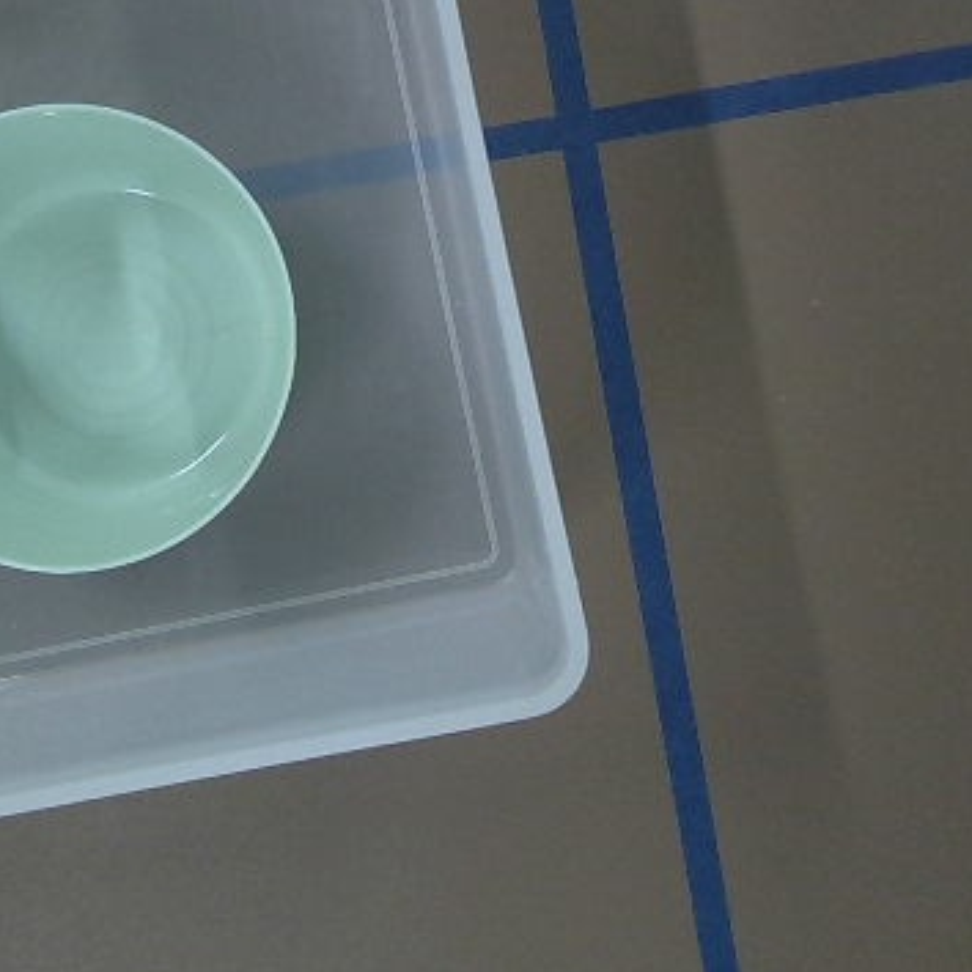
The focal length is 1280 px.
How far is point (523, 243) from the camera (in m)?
0.367
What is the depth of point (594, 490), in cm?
36.4
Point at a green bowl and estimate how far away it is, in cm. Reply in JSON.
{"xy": [64, 308], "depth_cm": 36.9}
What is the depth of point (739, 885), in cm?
35.9
